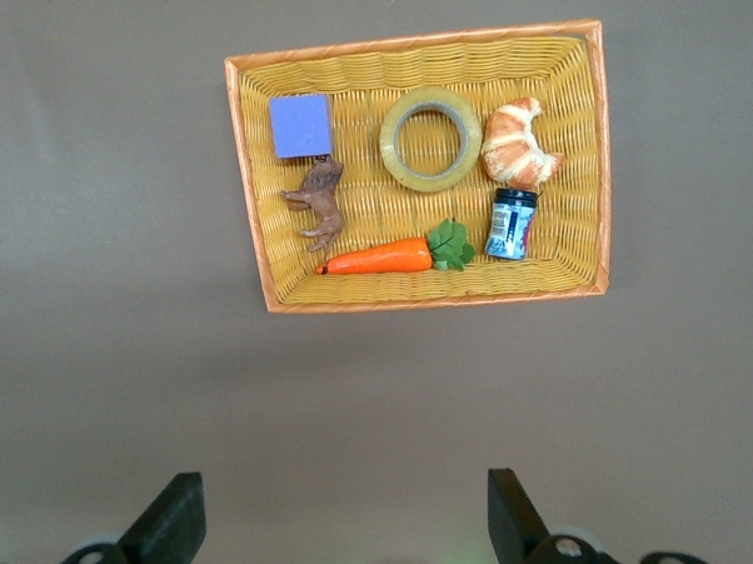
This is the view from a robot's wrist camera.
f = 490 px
<question>If the items were numbered upward starting from the bottom of the picture, which of the small can near 514,205 or the purple block near 299,118 gets the larger number?</question>
<answer>the purple block</answer>
<question>Scanning the photo from right to left, which object comes up first: the carrot toy near 444,249 or the purple block near 299,118?</question>
<answer>the carrot toy</answer>
<question>Pulling the small can near 514,205 to centre it in the picture: is the leading edge its right or left side?</question>
<answer>left</answer>
<question>Turning the picture a quarter turn clockwise, is the small can near 514,205 then above or below the purple block near 299,118?</question>
<answer>below</answer>
<question>Starting a slow downward pan at the top of the picture, which would a viewer see before the other: the small can near 514,205 or the purple block near 299,118?</question>
<answer>the purple block</answer>
